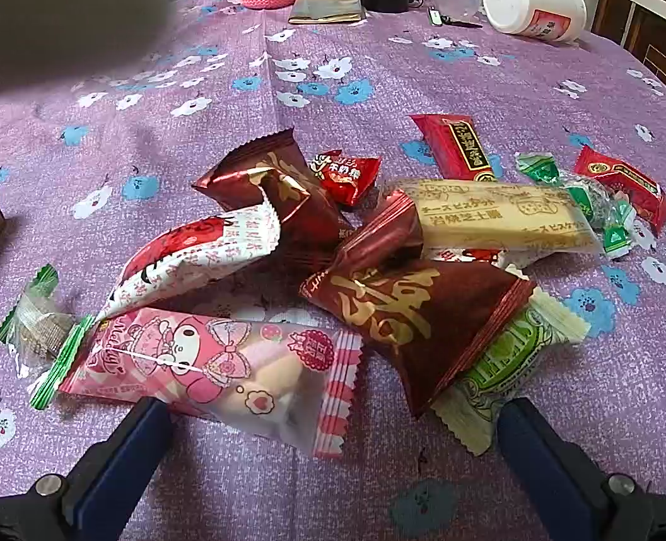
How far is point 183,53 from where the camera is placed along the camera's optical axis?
1.022 feet

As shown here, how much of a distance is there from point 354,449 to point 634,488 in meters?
0.08

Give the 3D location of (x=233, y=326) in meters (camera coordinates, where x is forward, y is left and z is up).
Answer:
(0.112, 0.030, -0.016)

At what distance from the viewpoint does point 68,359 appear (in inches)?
4.12

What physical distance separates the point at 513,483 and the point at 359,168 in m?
0.13

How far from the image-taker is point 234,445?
10.6cm

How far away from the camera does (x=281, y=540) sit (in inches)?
3.46

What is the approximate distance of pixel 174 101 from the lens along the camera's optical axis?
0.772 ft

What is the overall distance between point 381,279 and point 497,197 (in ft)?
0.23

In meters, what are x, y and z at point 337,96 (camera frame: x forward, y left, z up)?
(0.230, -0.002, 0.111)

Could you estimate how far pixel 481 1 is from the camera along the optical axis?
372mm

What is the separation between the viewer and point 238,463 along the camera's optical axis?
0.334ft

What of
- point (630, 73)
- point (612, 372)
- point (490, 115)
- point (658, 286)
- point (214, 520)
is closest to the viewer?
point (214, 520)

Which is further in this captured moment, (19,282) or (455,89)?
(455,89)

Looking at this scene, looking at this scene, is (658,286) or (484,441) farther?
(658,286)

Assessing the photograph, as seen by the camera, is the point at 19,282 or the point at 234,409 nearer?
the point at 234,409

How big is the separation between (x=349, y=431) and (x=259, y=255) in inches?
2.31

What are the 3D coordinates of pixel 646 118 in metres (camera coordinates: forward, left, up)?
(0.249, -0.286, 0.144)

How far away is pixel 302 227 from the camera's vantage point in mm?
129

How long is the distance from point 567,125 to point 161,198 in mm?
264

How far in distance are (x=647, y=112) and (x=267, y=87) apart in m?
0.35

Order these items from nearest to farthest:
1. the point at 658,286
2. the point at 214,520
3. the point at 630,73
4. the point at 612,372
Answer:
the point at 214,520
the point at 612,372
the point at 658,286
the point at 630,73

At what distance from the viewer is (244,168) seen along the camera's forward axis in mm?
136
